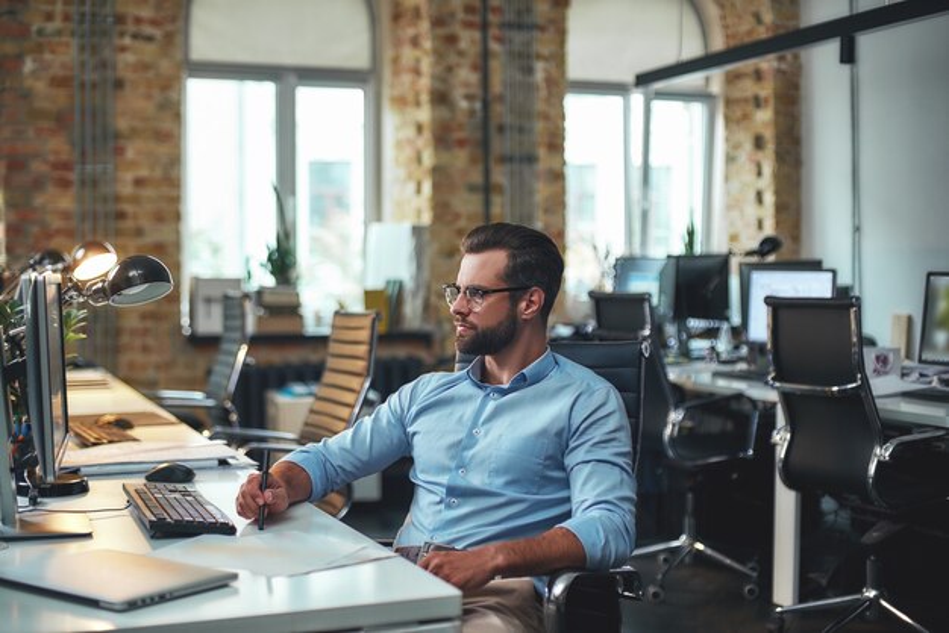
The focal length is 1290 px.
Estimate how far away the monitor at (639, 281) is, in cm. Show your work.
Endpoints: (612, 280), (660, 280)
Physical size ≈ 24.9 cm
Size in the image = 660 - 612 = 48 px
Depth = focal length · physical size / size in the image = 1290 · 24.9 / 48 = 669.2 cm
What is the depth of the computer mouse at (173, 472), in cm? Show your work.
Endpoints: (145, 474), (195, 476)
Physical size ≈ 10.8 cm
Size in the image = √((195 - 145)² + (476 - 474)²) = 50 px
Depth = focal length · physical size / size in the image = 1290 · 10.8 / 50 = 278.6 cm
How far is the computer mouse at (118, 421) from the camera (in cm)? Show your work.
Endpoints: (98, 417), (135, 426)
Physical size ≈ 11.0 cm
Size in the image = √((135 - 98)² + (426 - 417)²) = 38 px
Depth = focal length · physical size / size in the image = 1290 · 11.0 / 38 = 373.4 cm
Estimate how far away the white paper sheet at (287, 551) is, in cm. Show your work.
Endpoints: (154, 553), (393, 554)
Physical size ≈ 39.2 cm
Size in the image = √((393 - 154)² + (554 - 553)²) = 239 px
Depth = focal length · physical size / size in the image = 1290 · 39.2 / 239 = 211.6 cm
